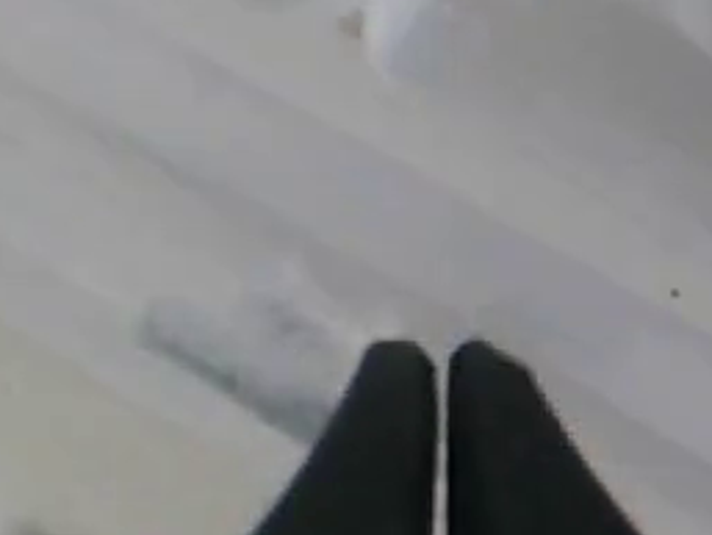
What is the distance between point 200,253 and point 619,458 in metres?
0.086

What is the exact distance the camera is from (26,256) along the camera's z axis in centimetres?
26.5

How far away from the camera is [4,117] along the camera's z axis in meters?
0.278

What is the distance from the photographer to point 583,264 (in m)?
0.265

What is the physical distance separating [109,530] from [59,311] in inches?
1.65

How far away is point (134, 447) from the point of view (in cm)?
24.8

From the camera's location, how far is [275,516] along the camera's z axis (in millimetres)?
91

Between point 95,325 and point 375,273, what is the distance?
0.052m

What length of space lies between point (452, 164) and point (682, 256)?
49 millimetres

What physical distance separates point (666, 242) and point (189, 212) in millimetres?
93

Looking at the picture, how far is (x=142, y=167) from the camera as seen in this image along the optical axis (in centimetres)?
27.4

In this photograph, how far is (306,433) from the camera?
25.0cm

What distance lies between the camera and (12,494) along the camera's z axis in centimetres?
24.5

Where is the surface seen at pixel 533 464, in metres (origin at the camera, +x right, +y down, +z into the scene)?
(0.012, 0.013, 0.096)

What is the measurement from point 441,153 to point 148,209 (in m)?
0.059

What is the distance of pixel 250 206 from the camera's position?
270 millimetres

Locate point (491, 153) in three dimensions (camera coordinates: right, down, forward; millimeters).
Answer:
(28, -23, 277)

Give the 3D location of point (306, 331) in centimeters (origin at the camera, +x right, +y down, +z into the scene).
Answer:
(-0.9, 1.2, 25.9)
